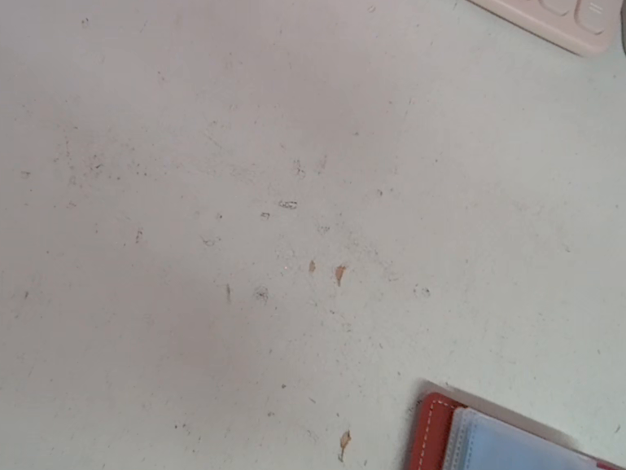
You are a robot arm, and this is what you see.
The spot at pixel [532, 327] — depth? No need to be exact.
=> 25 centimeters, roughly.
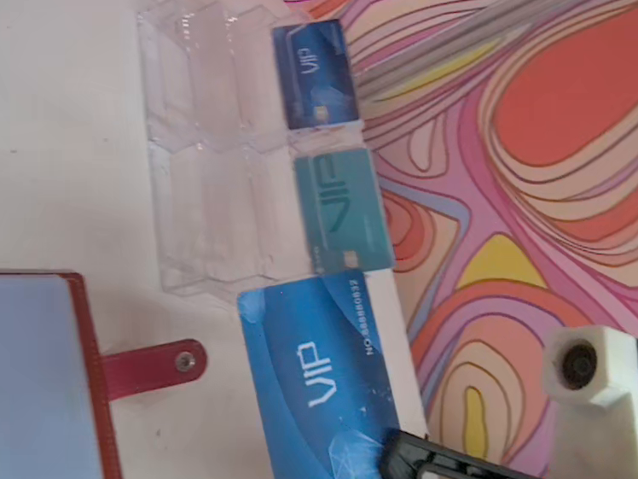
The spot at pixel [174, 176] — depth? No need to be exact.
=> 38 centimeters, roughly.
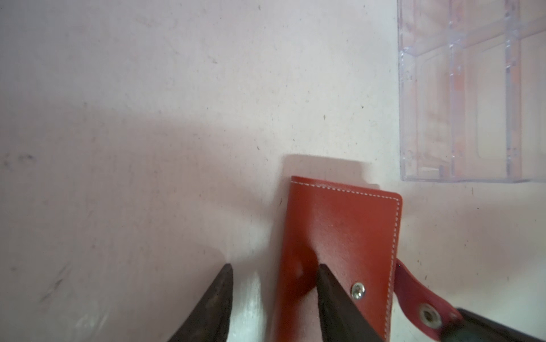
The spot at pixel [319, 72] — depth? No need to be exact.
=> 12 centimeters, roughly.
